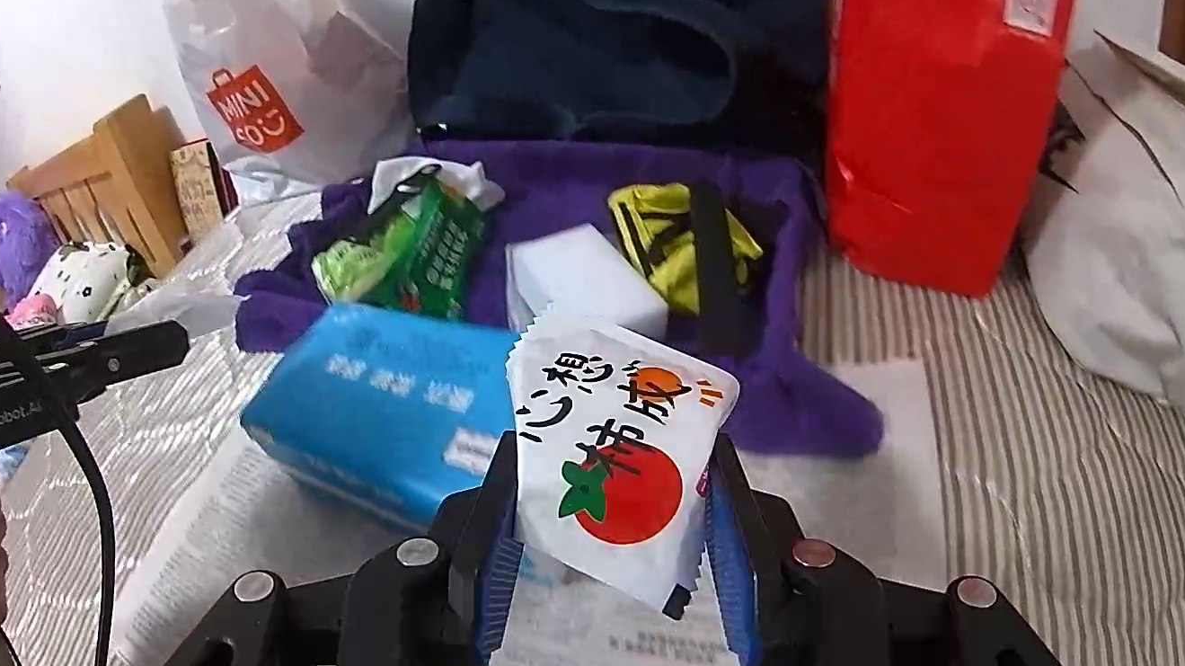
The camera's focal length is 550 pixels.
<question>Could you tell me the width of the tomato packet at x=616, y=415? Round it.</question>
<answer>4 cm.</answer>
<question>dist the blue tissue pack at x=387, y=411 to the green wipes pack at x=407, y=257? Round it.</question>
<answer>14 cm.</answer>
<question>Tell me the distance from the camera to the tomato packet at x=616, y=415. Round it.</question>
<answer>12 cm.</answer>
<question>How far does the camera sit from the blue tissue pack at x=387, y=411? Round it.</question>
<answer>20 cm.</answer>
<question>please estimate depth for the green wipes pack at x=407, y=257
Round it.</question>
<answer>31 cm.</answer>
